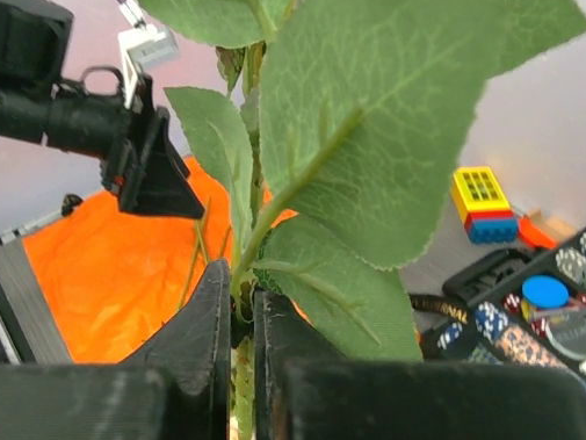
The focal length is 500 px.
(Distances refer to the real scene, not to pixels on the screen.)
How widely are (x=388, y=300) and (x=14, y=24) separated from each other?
378mm

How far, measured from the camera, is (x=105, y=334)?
657mm

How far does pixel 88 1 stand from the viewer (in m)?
0.728

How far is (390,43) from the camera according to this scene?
0.074 m

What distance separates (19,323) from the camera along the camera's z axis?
2.208 ft

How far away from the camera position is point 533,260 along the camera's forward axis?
68.3 centimetres

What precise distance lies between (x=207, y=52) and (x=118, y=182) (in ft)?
1.778

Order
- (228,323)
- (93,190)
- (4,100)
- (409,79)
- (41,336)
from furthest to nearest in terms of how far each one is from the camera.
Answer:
1. (93,190)
2. (41,336)
3. (4,100)
4. (228,323)
5. (409,79)

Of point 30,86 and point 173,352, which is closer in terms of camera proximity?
point 173,352

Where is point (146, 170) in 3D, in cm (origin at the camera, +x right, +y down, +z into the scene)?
(-13.0, -4.4, 43.7)

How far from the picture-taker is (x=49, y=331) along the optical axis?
66.3 centimetres

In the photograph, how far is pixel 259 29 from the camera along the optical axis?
99 mm

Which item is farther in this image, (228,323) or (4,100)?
(4,100)

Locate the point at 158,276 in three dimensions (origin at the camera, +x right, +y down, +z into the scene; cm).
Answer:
(-19.7, 8.3, 71.9)

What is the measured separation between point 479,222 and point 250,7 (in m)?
0.722

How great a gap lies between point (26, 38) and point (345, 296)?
14.64 inches

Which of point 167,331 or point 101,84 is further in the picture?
point 101,84

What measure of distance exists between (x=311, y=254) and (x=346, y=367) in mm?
79

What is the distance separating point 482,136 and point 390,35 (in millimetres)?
812

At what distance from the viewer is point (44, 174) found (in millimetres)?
845

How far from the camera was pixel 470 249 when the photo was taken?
76.4cm

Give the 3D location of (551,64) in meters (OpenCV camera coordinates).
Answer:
(0.340, -0.206, 0.686)

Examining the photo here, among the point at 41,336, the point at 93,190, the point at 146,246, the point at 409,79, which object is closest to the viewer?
the point at 409,79
